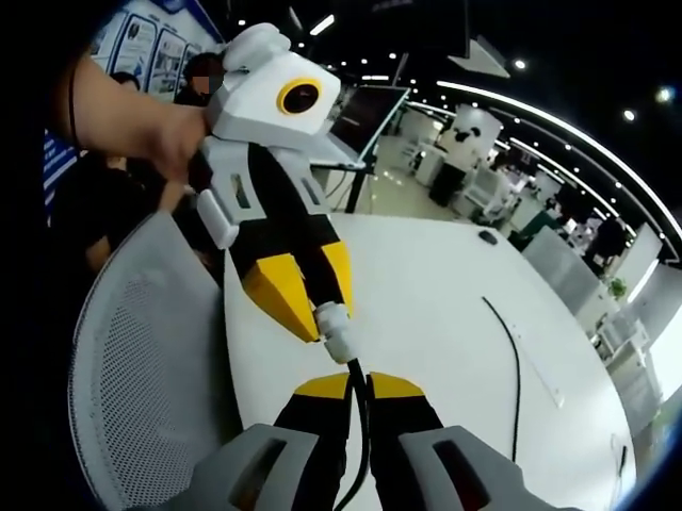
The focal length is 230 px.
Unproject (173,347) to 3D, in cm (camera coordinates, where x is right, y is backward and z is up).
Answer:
(-21.0, -19.1, -9.8)

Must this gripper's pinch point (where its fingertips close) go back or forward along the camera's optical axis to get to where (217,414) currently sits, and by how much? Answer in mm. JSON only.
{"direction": "forward", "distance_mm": 71}

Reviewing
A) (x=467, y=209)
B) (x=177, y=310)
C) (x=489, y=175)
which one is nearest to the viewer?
(x=177, y=310)

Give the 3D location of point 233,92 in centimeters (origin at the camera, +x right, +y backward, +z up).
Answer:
(-5.6, -7.3, 8.3)

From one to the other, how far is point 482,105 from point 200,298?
6.212 metres

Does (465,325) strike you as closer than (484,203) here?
Yes

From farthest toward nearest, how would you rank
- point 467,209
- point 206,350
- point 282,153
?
point 467,209 → point 206,350 → point 282,153

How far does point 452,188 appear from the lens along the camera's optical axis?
3.227 m

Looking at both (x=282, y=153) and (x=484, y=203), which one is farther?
(x=484, y=203)

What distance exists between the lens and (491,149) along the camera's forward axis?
13.537 feet

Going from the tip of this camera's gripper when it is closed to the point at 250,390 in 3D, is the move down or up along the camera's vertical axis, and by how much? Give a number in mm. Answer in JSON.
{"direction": "down", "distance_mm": 95}

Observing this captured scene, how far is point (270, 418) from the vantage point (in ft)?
0.689

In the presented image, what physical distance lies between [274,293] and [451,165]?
3.745m

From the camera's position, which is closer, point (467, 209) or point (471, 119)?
point (467, 209)

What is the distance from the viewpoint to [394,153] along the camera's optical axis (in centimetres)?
452.1

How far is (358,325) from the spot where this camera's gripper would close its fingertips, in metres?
0.235

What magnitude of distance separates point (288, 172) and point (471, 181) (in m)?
3.175

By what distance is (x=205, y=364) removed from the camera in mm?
232

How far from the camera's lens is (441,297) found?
468 mm

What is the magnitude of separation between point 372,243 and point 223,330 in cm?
38.9

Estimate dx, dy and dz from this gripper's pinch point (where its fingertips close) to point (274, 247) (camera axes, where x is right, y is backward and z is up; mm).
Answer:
(-41, 21, 70)

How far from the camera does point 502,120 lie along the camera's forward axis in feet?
12.068

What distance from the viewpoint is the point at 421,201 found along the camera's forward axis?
330.8cm

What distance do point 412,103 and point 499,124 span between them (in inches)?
90.58

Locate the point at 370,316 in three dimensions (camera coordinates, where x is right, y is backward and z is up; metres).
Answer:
(0.033, -0.377, -0.088)

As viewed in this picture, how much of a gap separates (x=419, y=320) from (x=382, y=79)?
5.729 meters

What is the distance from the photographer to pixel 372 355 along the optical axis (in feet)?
1.054
